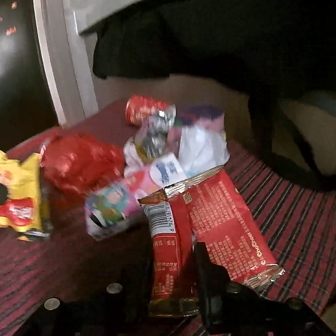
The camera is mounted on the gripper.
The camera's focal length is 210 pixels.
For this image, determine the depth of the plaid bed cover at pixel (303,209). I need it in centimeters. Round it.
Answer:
20 centimeters
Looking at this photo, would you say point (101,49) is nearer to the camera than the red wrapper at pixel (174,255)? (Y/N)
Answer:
N
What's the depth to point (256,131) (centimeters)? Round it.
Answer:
28 centimeters
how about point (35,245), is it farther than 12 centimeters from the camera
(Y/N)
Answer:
Y
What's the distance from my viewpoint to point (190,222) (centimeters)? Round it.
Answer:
12 centimeters
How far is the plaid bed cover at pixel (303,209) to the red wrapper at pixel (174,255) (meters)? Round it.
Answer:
0.18 meters
